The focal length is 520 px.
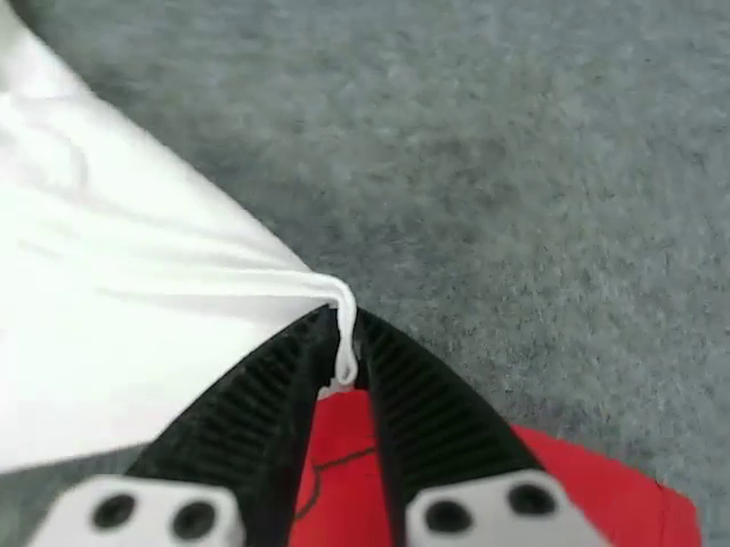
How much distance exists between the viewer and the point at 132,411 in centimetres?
16.3

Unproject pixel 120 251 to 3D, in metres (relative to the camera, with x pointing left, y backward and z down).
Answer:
(0.077, -0.168, -0.005)

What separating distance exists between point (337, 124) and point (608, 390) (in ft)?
0.579

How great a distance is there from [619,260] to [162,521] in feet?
0.825

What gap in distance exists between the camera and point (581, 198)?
0.857 feet

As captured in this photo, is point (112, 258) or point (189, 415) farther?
point (112, 258)

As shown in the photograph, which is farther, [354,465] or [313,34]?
[313,34]

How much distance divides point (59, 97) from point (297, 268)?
0.339 ft

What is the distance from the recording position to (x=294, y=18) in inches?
8.96

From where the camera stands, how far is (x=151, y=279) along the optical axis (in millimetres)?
166

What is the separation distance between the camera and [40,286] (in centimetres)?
16.7

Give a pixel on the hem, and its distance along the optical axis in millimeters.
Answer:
[342, 343], 133 millimeters

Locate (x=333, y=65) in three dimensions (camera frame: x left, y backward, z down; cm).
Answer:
(1.1, -22.9, -8.9)

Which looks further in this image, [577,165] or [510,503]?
[577,165]

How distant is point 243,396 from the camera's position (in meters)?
0.101

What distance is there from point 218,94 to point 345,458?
150 mm

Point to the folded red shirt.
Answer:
(593, 501)

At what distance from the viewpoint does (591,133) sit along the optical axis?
0.887ft

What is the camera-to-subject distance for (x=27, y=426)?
16.1 centimetres
